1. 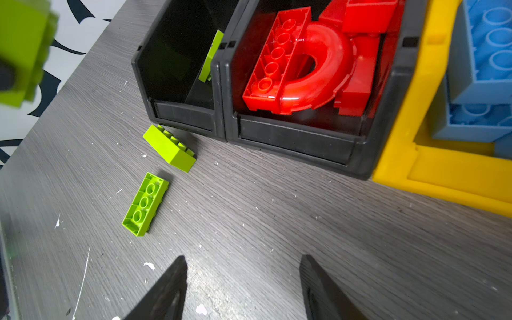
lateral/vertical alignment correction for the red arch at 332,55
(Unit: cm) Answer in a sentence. The lateral and vertical move bringing the gripper in line with the red arch at 332,55 is 7.3 cm right and 9.4 cm up.
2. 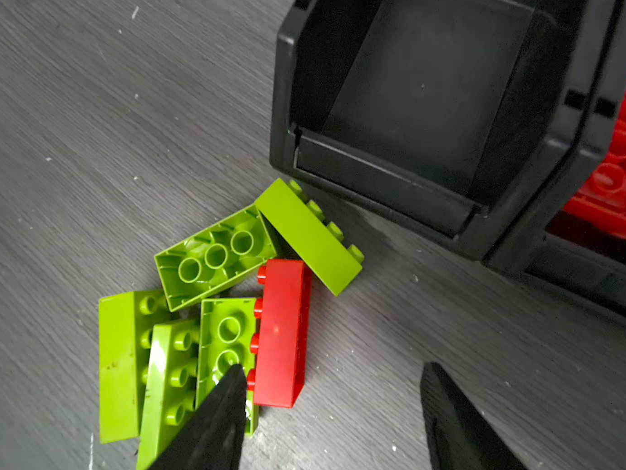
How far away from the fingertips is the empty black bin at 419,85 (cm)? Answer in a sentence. From the end effector fingertips to the empty black bin at 419,85 it is 17.2 cm.
